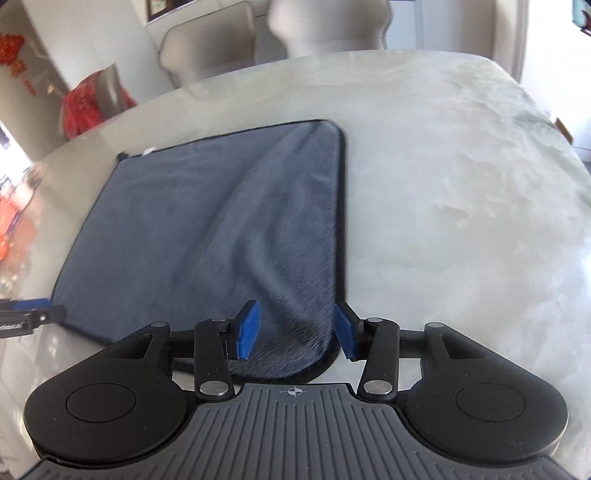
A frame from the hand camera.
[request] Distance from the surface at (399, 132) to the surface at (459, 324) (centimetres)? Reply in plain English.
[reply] Estimated: 21.7 cm.
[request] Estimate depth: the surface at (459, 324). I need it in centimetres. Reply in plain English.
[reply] Approximately 16.0 cm.
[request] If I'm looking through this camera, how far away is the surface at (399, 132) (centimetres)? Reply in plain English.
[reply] Its depth is about 27.9 cm.
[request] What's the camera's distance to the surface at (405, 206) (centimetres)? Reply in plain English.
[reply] The surface at (405, 206) sits about 22.2 cm away.
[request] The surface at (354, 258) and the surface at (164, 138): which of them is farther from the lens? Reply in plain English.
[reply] The surface at (164, 138) lies farther out.
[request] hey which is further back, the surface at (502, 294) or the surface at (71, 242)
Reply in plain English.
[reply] The farther one is the surface at (71, 242).
